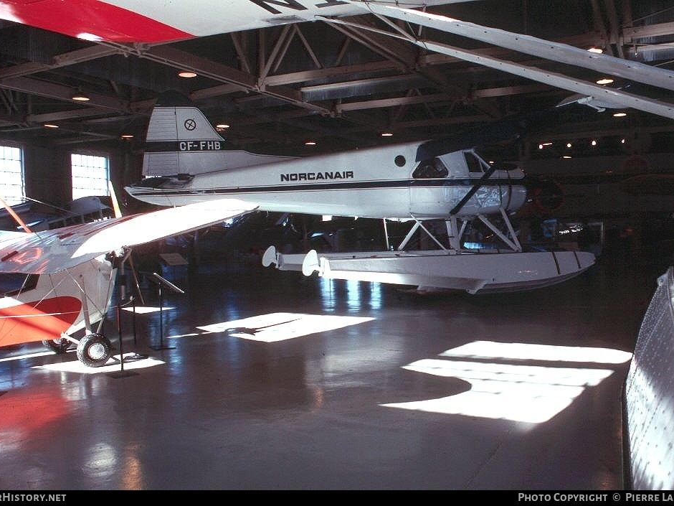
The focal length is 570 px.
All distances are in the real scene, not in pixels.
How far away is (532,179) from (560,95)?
20.5ft

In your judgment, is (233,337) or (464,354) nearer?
(464,354)

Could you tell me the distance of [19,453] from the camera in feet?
13.6

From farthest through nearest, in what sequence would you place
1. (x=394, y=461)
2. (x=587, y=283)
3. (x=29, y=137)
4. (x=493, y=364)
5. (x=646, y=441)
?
1. (x=29, y=137)
2. (x=587, y=283)
3. (x=493, y=364)
4. (x=394, y=461)
5. (x=646, y=441)

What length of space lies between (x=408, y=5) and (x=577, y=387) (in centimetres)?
396

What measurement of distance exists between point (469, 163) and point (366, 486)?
29.6ft

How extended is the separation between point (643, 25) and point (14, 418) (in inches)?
412

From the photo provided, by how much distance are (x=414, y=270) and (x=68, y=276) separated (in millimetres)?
5600

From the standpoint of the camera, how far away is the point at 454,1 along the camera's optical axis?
535cm

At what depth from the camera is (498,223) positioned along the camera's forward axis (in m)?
21.8

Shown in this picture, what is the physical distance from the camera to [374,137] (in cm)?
2465

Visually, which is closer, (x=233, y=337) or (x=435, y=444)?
(x=435, y=444)

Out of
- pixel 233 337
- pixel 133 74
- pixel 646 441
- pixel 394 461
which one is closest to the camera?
pixel 646 441

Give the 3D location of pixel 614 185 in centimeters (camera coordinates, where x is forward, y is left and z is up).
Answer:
(2719, -1331, 324)

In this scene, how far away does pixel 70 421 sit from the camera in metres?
4.87

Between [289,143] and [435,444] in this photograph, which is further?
[289,143]

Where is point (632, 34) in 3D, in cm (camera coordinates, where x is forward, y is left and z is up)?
(944, -493, 365)

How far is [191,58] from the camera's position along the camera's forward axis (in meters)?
10.7

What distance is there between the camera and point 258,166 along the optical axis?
36.3 feet

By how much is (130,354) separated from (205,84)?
8262 mm

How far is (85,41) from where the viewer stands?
426 inches

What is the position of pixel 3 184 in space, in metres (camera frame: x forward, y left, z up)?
(21.96, 12.68, 2.59)

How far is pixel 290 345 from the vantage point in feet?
25.6
